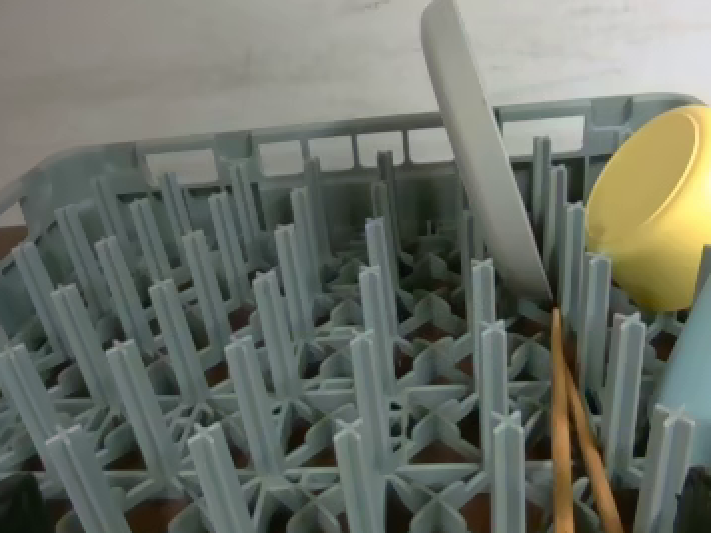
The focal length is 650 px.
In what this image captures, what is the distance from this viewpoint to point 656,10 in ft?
1.755

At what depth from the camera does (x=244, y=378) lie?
28.1cm

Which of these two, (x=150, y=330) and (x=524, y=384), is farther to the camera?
(x=150, y=330)

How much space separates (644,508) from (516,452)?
62 mm

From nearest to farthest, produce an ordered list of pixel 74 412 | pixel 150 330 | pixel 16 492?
1. pixel 16 492
2. pixel 74 412
3. pixel 150 330

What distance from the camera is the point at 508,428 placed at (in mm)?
206

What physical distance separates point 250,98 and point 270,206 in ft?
0.412

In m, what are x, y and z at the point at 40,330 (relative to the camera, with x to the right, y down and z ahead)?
(-0.219, 0.045, 0.453)

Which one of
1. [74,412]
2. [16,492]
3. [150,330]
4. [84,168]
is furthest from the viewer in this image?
[84,168]

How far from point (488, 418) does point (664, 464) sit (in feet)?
0.262

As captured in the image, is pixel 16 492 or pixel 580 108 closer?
pixel 16 492

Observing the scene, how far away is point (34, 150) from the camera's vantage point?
638 millimetres

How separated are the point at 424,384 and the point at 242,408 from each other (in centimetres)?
11.2

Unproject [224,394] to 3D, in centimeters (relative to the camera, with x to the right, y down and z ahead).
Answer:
(-7.4, 7.2, 36.7)

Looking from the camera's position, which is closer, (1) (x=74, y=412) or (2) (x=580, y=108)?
(1) (x=74, y=412)

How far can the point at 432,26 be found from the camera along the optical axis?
31.4cm

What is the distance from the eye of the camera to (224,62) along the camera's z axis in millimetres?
583

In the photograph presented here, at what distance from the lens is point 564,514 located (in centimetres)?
25.6

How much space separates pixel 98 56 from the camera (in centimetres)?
59.0

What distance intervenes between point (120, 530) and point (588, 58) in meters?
0.507

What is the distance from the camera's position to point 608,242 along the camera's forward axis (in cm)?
35.7

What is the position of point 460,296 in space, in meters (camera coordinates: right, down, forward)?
(0.069, 0.020, 0.428)

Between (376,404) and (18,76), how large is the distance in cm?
50.8
